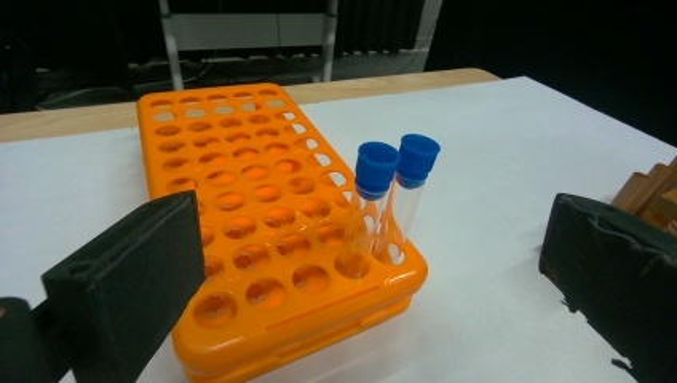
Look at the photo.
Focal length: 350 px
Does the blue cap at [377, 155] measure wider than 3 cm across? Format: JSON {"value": false}
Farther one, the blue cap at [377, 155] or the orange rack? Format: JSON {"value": "orange rack"}
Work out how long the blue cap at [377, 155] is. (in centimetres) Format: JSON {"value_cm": 2.2}
